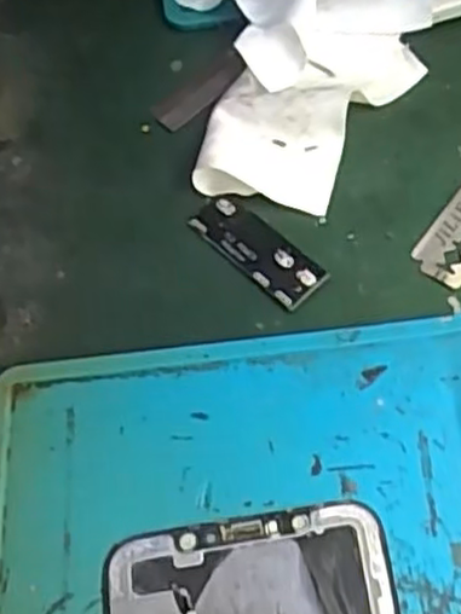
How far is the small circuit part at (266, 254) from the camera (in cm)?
24.0
